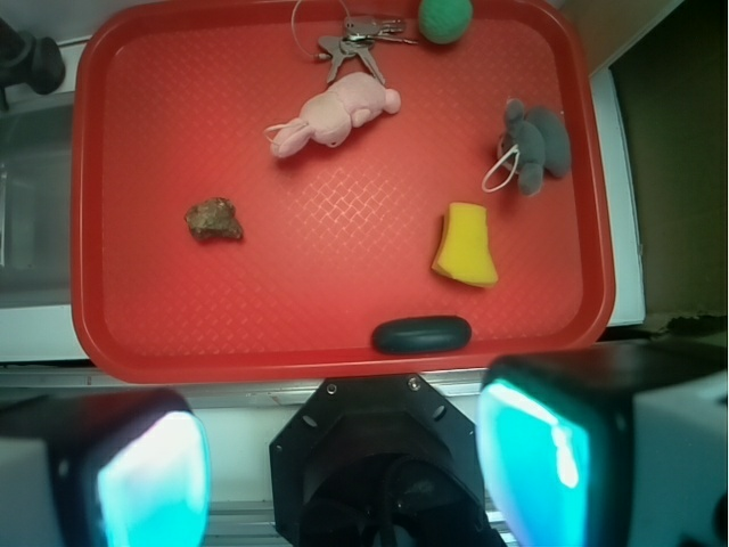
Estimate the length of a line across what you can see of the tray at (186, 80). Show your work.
Real size ≈ 42.1 cm
Edge pixels: (73, 194), (603, 181)
Apparent size = √((603 − 73)² + (194 − 181)²) = 530 px
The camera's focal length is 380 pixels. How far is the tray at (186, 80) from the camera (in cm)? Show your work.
Distance = focal length × real size ÷ apparent size = 380 × 42.1 ÷ 530 = 30.2 cm
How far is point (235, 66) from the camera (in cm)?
30.8
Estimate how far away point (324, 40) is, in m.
0.307
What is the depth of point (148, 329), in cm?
29.1
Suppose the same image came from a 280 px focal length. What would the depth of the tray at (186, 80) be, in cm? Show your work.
Distance = focal length × real size ÷ apparent size = 280 × 42.1 ÷ 530 = 22.2 cm
